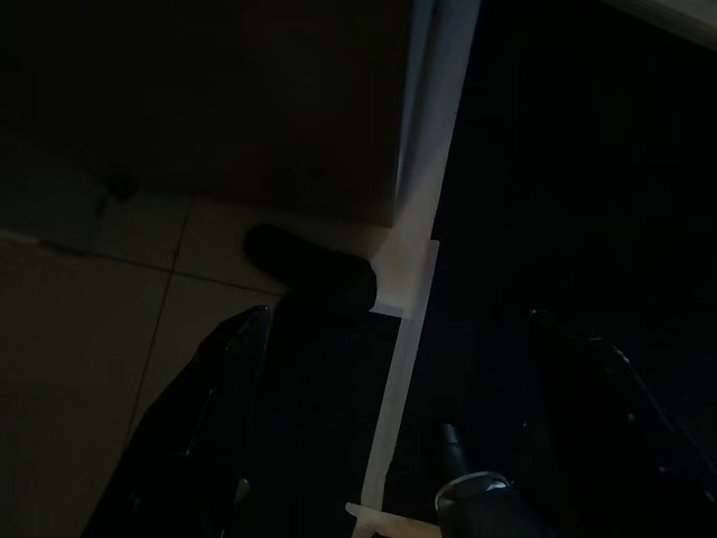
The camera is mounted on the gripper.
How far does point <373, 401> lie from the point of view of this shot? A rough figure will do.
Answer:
60 cm, roughly.
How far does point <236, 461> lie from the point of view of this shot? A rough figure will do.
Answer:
9 cm, roughly.
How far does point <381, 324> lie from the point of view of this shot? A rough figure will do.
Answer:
61 cm, roughly.
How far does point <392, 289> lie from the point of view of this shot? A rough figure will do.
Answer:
62 cm, roughly.
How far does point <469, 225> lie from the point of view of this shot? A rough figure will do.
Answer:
63 cm, roughly.
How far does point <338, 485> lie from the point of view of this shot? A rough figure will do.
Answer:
59 cm, roughly.
